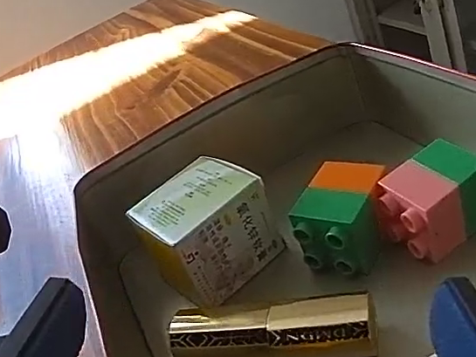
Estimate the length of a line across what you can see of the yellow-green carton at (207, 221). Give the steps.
Real size ~ 6.0 cm
Edge pixels: (173, 176), (251, 280)
Size in pixels = sqrt((251 - 173)**2 + (280 - 176)**2) = 130 px
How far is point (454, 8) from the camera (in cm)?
126.0
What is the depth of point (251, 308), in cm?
19.7
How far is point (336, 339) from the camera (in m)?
0.178
